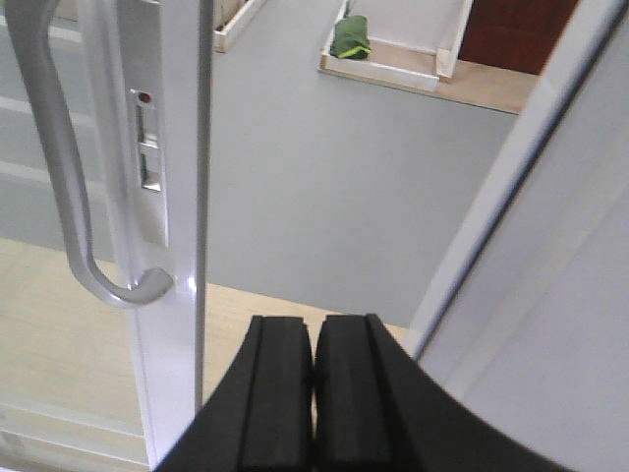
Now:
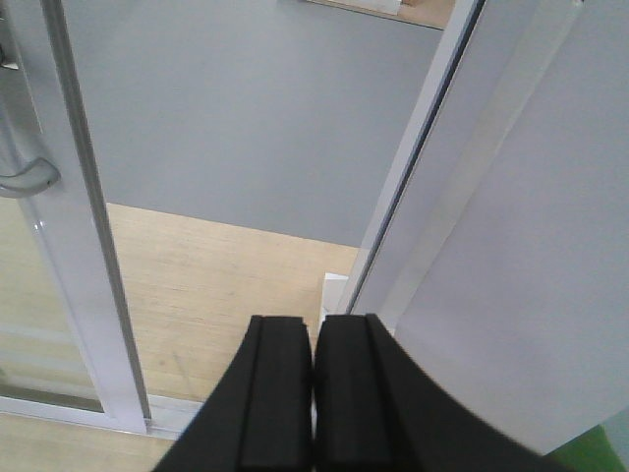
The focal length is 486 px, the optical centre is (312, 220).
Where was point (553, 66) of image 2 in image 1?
[628, 193]
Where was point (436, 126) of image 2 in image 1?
[498, 242]
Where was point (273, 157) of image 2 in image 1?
[308, 226]
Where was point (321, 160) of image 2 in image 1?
[356, 231]
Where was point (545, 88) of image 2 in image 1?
[619, 213]
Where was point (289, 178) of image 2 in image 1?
[323, 248]
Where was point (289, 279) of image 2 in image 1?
hidden
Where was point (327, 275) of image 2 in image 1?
hidden
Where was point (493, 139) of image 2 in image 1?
[559, 258]
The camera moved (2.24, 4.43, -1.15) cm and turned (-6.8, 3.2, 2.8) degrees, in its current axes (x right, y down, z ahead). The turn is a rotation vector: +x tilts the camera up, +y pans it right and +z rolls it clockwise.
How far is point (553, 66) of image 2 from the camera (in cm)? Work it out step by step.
Match in image 1: (628, 193)
Lens distortion: small
Corrected for the turn = (628, 193) rotated by (6.8, -3.2, -2.8) degrees = (592, 122)
Parallax in y = 122 - 66 = 56 px
Pixels from centre = 122 - 220 = -98 px
Depth = (focal length * move down - pixels from centre * move ahead) / parallax = (486 * 4.43 - (-98) * (-1.15)) / 56 = (2152.98 - 112.7) / 56 = 2040.28 / 56 = 36.4 cm
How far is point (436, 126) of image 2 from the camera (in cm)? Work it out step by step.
Match in image 1: (498, 242)
Lens distortion: small
Corrected for the turn = (498, 242) rotated by (6.8, -3.2, -2.8) degrees = (467, 176)
Parallax in y = 176 - 126 = 50 px
Pixels from centre = 176 - 220 = -44 px
Depth = (focal length * move down - pixels from centre * move ahead) / parallax = (486 * 4.43 - (-44) * (-1.15)) / 50 = (2152.98 - 50.6) / 50 = 2102.38 / 50 = 42.0 cm
